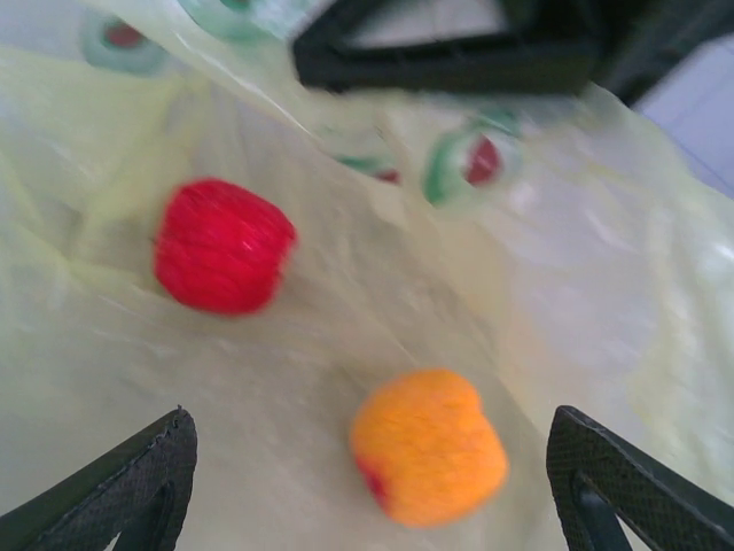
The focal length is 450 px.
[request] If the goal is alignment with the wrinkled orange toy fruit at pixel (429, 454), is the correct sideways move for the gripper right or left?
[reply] Right.
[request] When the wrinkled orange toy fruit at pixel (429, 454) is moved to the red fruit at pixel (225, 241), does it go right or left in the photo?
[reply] Left.
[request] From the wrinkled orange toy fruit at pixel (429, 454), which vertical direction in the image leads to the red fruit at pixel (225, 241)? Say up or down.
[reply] Up.
